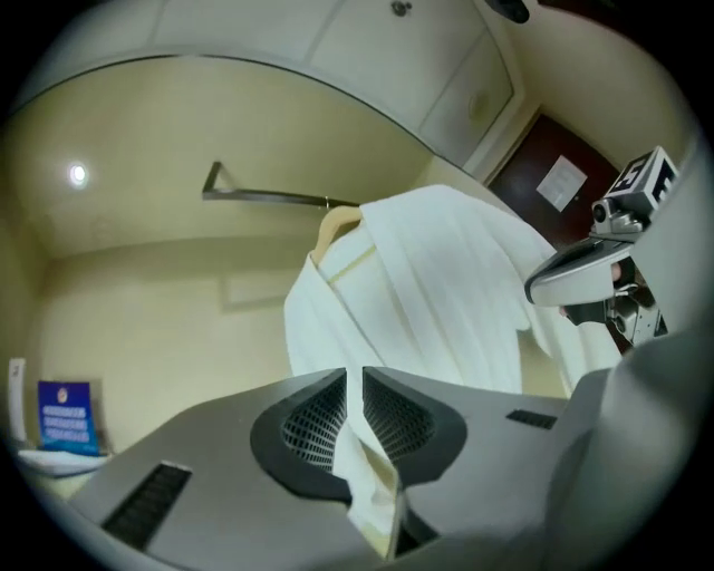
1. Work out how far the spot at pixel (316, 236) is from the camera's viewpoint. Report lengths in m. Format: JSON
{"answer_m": 0.738}
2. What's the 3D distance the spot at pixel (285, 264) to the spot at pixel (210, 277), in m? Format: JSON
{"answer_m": 0.247}
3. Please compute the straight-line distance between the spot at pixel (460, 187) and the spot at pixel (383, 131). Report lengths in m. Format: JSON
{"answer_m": 0.366}
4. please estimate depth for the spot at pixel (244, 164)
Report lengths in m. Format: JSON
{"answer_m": 0.366}
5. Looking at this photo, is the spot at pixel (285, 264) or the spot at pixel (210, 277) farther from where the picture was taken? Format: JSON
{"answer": "spot at pixel (285, 264)"}
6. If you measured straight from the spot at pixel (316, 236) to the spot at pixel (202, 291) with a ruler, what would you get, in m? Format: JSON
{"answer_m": 0.499}
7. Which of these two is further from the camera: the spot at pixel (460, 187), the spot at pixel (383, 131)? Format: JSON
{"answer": "spot at pixel (460, 187)"}
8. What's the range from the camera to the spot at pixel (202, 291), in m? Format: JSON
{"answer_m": 0.374}
